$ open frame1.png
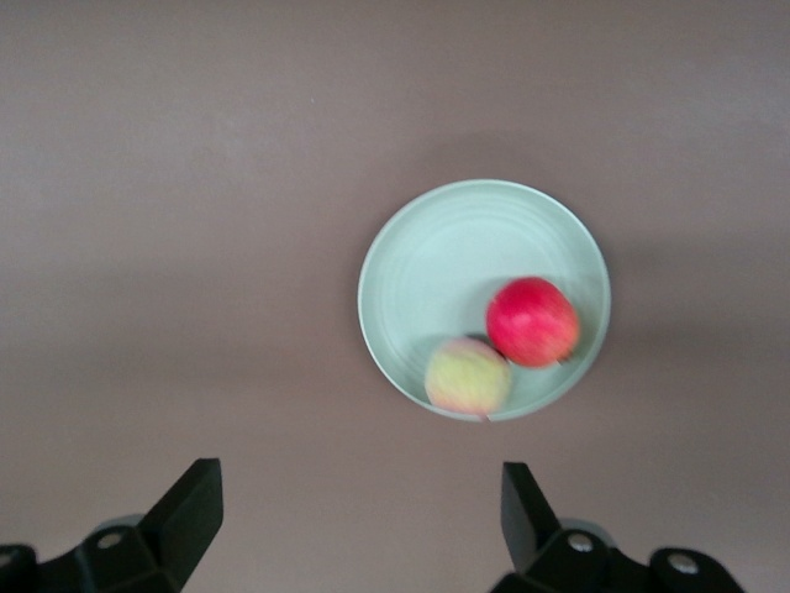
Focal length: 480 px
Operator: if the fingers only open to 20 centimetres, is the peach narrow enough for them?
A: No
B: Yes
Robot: B
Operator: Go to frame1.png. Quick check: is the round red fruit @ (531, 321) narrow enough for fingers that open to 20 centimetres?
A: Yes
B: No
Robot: A
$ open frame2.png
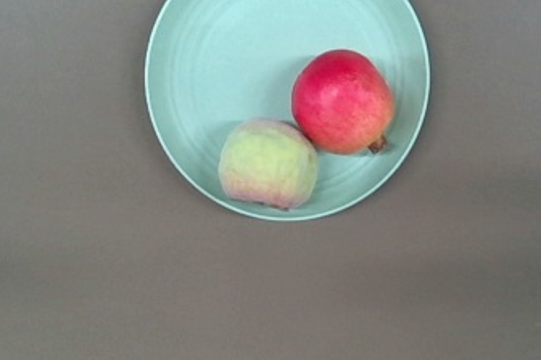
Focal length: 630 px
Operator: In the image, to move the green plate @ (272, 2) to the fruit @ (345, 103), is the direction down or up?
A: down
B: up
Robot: A
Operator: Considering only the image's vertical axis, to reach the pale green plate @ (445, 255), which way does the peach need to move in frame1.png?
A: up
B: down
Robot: A
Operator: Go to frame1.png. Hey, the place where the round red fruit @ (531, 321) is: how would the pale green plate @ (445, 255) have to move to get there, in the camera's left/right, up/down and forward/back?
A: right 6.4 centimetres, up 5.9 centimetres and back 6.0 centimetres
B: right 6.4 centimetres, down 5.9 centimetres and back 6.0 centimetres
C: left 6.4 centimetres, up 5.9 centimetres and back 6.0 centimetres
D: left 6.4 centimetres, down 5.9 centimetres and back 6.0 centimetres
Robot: B
